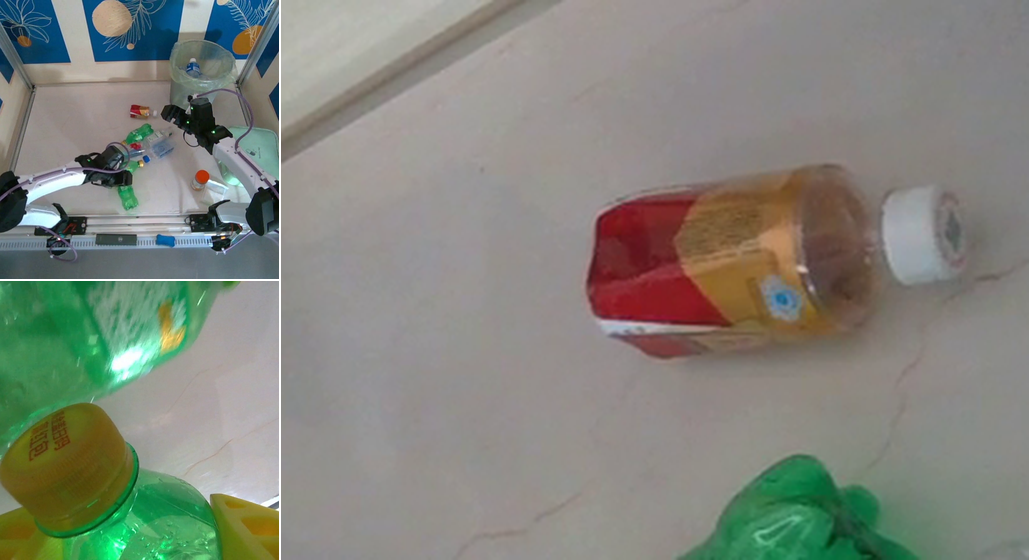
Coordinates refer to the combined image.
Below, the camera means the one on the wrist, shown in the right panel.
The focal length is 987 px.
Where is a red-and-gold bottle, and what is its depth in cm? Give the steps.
Pixel: (744, 263)
Opposite edges: (588, 290), (963, 227)
Span in pixels = sqrt((963 - 588)^2 + (290 - 227)^2) = 380 px
Physical span ≈ 13.3 cm
Depth = focal length * physical span / span in pixels = 987 * 13.3 / 380 = 34.5 cm
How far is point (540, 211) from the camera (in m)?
0.486
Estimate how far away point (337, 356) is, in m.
0.563
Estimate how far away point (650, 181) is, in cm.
44.4
